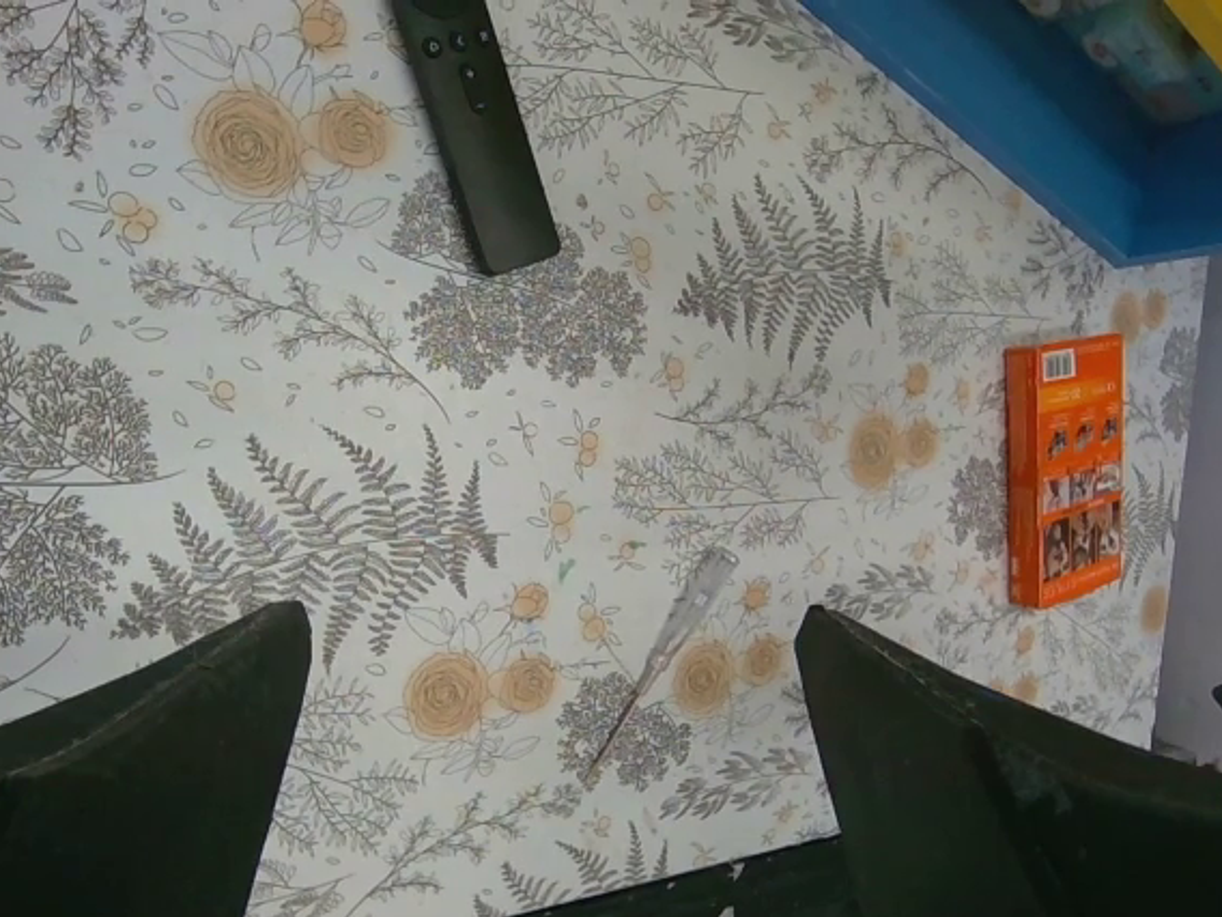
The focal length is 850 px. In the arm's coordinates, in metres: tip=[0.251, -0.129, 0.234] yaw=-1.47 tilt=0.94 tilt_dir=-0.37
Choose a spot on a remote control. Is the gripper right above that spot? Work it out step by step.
Remote control: pixel (474, 130)
Where the gripper would land: (275, 533)
Gap right in the image: about 0.078 m
Gap up in the image: about 0.163 m
Image right, in the arm's axes = (cos(yaw), sin(yaw)) = (cos(-1.47), sin(-1.47)) = (0.101, -0.995)
Image up, in the arm's axes = (-sin(yaw), cos(yaw)) = (0.995, 0.101)
Move = gap right * image right + gap up * image up = 0.078 * (0.101, -0.995) + 0.163 * (0.995, 0.101) = (0.170, -0.061) m
Goal = tip + move = (0.251, -0.129) + (0.170, -0.061) = (0.421, -0.190) m
Length of the move = sqrt(0.170^2 + (-0.061)^2) = 0.181 m
Lined up (within 0.02 m)? 0.181 >= 0.02, so no
